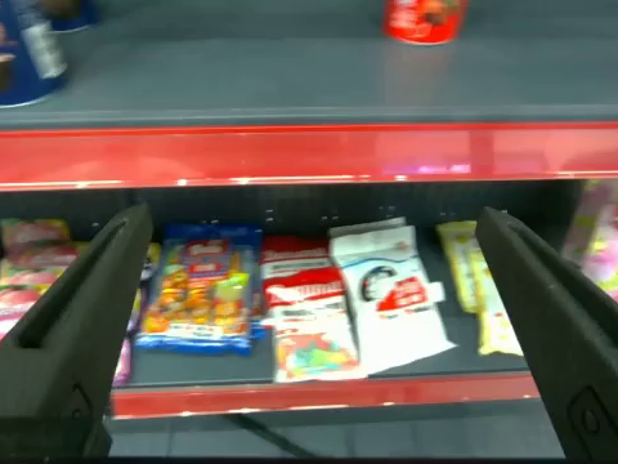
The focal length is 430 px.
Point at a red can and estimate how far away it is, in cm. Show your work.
Position in the image: (424, 21)
Edges: (385, 22), (460, 22)
Size in the image = 460 - 385 = 75 px
True size ≈ 6.5 cm
Distance = focal length * true size / size in the image = 430 * 6.5 / 75 = 37.3 cm
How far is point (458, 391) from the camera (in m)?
0.614
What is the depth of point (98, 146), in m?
0.286
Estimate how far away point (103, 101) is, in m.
0.306
